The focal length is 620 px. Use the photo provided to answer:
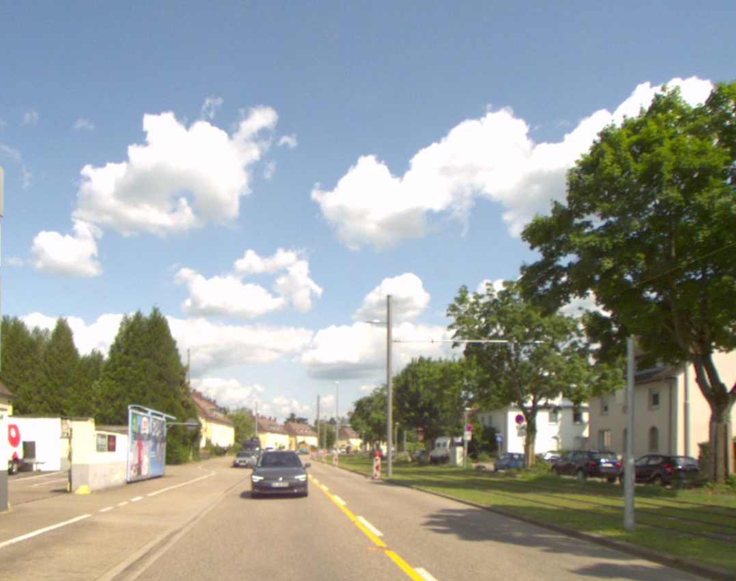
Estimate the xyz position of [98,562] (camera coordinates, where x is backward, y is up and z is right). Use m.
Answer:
(-7.72, -3.71, -3.78)

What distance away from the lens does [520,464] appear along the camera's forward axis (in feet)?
136

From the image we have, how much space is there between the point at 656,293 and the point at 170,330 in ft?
132

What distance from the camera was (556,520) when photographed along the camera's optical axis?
45.0 ft

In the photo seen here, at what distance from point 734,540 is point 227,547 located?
923 cm

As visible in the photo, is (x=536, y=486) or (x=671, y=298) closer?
(x=671, y=298)

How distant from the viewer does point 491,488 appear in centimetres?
2504

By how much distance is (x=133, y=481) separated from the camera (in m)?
22.7

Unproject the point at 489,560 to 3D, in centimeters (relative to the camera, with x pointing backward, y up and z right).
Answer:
(-890, -394, 180)

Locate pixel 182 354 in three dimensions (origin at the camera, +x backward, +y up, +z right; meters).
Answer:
(-55.08, -5.55, -16.87)

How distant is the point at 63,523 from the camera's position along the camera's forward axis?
11095 millimetres

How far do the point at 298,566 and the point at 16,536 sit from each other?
16.9 feet

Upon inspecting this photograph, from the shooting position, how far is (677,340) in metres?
28.3

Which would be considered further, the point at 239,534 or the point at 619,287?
the point at 619,287

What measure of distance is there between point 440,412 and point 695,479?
38031mm

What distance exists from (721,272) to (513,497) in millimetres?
10744

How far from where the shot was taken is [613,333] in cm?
2933

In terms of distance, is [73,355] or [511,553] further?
[73,355]

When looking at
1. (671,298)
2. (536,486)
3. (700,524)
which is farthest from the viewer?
(536,486)

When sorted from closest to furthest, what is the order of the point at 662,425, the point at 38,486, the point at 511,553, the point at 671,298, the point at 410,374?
1. the point at 511,553
2. the point at 38,486
3. the point at 671,298
4. the point at 662,425
5. the point at 410,374

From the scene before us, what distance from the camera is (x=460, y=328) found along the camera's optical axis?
134 ft

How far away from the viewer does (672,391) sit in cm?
4542

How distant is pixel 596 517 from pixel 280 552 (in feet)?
29.9
